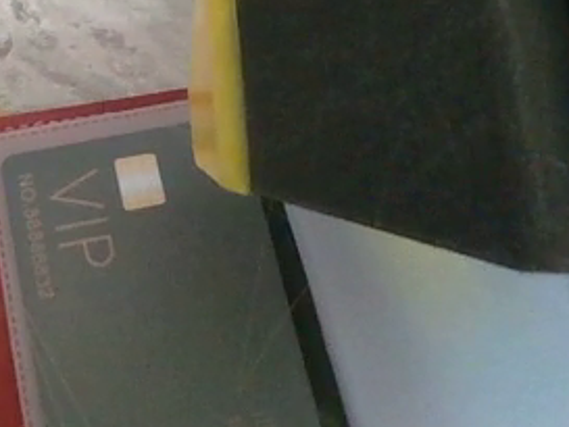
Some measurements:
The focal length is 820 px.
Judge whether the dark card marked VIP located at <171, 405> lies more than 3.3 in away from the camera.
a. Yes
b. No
a
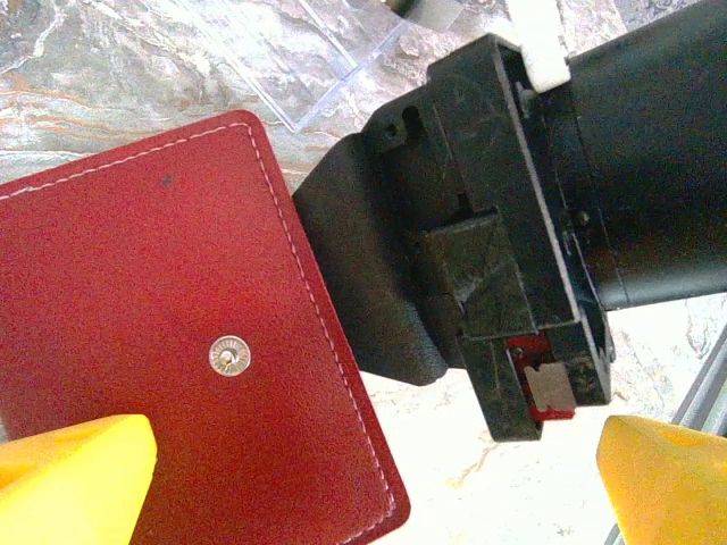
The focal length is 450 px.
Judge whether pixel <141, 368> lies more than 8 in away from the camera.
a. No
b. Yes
a
